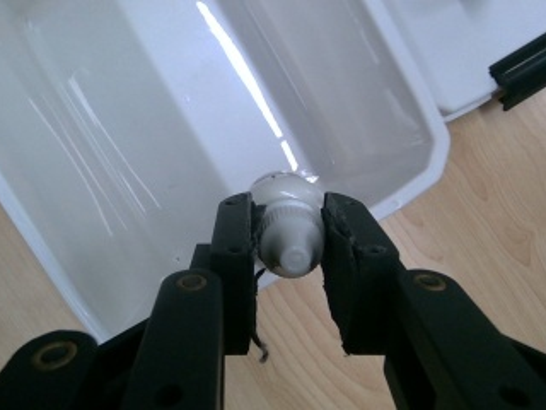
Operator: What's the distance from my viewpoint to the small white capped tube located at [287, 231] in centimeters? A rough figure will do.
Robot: 10 cm
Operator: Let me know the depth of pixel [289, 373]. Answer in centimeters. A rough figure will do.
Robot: 30 cm
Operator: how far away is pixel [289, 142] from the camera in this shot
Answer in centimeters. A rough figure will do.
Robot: 29 cm
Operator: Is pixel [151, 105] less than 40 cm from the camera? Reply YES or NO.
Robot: YES
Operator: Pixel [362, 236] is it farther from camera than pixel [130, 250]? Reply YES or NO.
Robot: NO
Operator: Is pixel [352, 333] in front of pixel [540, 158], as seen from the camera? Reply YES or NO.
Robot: YES
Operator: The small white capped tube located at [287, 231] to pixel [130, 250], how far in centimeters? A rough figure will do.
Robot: 21 cm
